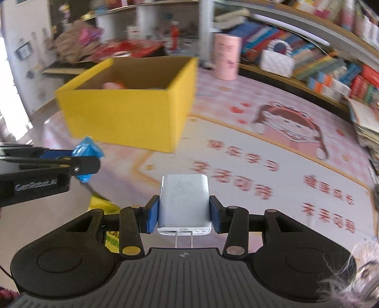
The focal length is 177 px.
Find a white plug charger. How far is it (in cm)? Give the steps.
Pixel: (184, 201)
Endpoints: (184, 174), (185, 236)
Apparent span = √((185 − 184)² + (236 − 174)²) = 62 px
True span ≈ 4.7 cm
Depth = focal length × true span ÷ apparent span = 177 × 4.7 ÷ 62 = 13.4 cm
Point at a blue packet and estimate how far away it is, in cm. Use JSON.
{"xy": [86, 148], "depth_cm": 17.1}
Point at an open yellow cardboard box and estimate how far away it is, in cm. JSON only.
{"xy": [128, 116], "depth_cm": 26.6}
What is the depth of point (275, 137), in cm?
34.7
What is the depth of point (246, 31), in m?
0.549
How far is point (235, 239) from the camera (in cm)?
6.3
